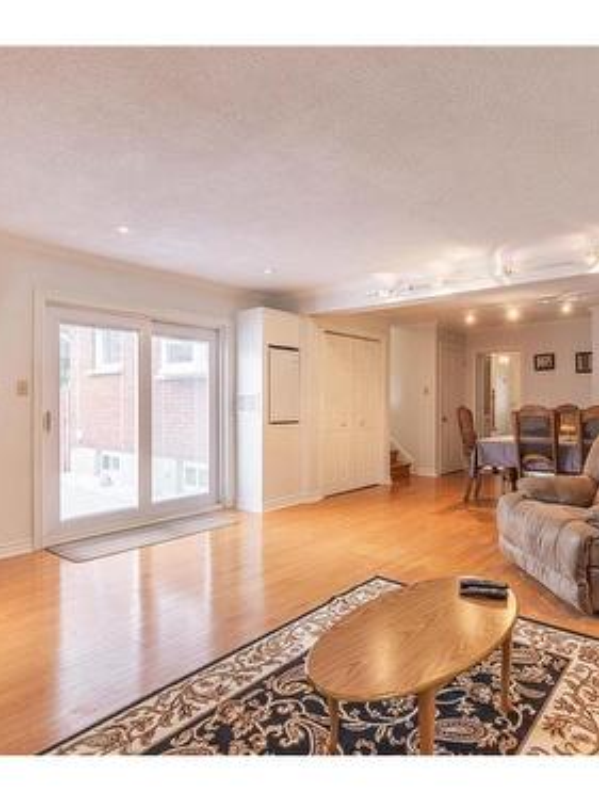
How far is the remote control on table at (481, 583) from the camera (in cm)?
210.5
